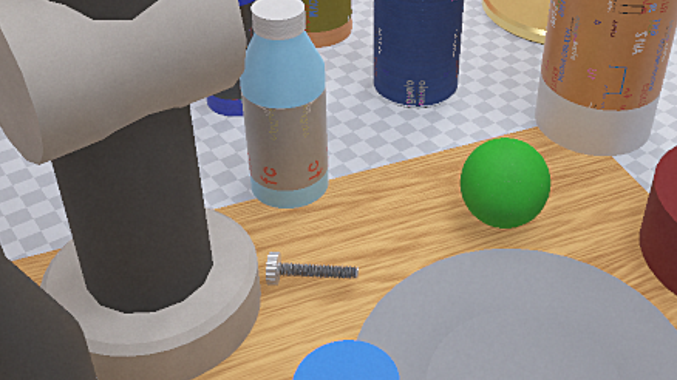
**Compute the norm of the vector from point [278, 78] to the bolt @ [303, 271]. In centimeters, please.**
Roughly 11.1cm.

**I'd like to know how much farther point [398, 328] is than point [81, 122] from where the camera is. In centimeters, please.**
Roughly 11.3cm.

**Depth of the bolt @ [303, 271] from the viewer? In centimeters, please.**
Roughly 49.3cm.

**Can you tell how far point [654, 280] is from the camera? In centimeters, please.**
Roughly 49.2cm.

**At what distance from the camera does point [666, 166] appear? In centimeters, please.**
Roughly 49.7cm.

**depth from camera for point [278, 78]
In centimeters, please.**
Roughly 48.9cm.

